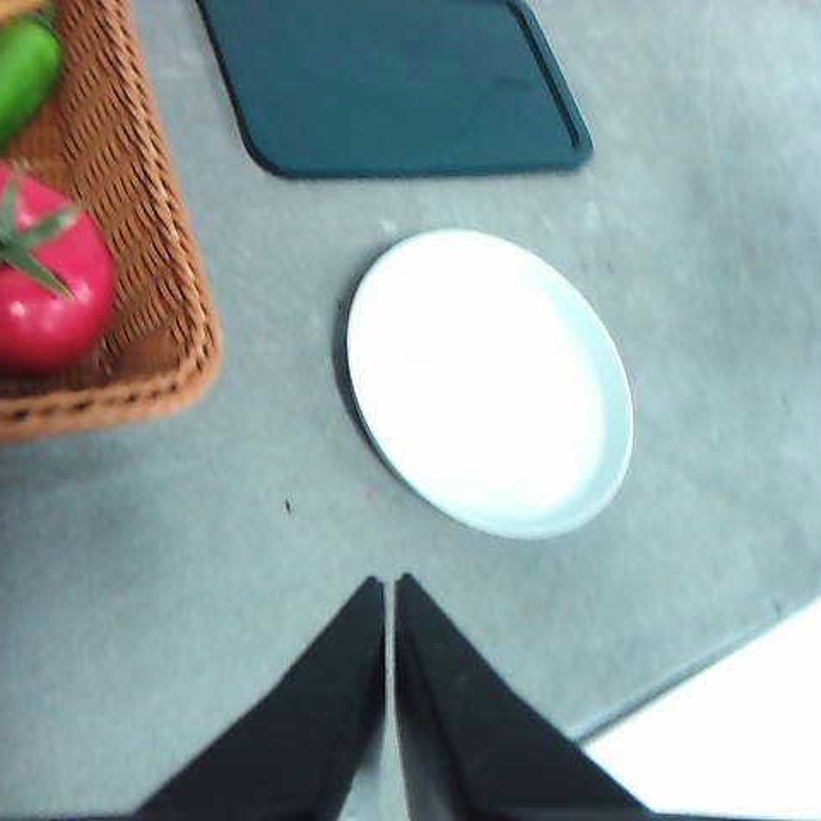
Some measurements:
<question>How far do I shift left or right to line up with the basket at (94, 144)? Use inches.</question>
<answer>5.5 left</answer>
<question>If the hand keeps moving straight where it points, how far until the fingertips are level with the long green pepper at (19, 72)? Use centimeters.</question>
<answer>27.7</answer>
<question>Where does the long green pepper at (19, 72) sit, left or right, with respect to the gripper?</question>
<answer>left</answer>
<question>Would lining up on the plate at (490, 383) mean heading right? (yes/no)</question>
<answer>yes</answer>
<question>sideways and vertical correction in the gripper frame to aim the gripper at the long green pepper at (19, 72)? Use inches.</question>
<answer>6.6 left, then 3.6 up</answer>
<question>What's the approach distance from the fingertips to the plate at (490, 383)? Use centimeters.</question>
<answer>32.6</answer>
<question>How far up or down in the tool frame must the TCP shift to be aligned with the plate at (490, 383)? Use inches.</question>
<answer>2.9 down</answer>
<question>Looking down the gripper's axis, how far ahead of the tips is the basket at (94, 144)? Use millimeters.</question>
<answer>278</answer>
